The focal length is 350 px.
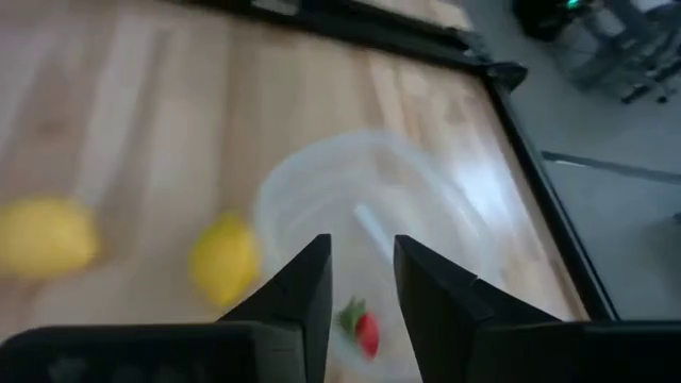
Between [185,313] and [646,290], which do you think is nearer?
[185,313]

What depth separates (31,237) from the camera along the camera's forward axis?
0.578 ft

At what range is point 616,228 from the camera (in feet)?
6.66

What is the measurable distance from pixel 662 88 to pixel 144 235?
4.34 metres

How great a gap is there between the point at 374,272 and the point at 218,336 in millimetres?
247

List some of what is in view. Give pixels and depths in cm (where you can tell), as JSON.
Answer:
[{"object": "clear tupperware", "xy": [375, 202]}, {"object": "strawberry", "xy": [364, 333], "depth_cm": 22.0}, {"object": "lemon", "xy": [43, 236], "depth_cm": 17.8}]

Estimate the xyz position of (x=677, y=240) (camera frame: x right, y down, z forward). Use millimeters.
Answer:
(2174, 325, 2203)

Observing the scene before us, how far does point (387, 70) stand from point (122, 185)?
318 mm

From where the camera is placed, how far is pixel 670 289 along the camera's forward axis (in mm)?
1920

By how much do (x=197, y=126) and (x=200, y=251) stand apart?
126mm

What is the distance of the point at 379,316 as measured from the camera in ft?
0.84

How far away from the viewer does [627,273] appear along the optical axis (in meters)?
1.85

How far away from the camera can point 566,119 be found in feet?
8.10

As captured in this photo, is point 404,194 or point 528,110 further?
point 528,110

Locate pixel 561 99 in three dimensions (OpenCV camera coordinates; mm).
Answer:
(1690, -689, 2604)

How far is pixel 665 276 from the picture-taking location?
1963 millimetres

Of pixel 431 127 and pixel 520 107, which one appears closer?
pixel 431 127

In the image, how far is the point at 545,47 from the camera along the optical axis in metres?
2.99
